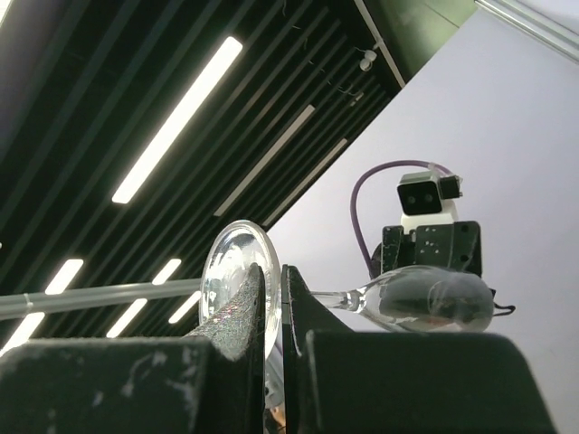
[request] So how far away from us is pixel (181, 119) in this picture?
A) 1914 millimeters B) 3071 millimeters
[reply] A)
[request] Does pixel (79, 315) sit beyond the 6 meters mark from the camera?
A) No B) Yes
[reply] A)
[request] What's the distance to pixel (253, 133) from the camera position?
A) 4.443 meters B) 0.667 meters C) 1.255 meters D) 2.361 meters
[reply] D)
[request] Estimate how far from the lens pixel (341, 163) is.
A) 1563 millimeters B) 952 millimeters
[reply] B)
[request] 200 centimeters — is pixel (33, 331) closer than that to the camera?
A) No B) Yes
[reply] A)
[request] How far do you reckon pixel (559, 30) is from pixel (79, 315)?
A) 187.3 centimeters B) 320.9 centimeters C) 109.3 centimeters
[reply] B)
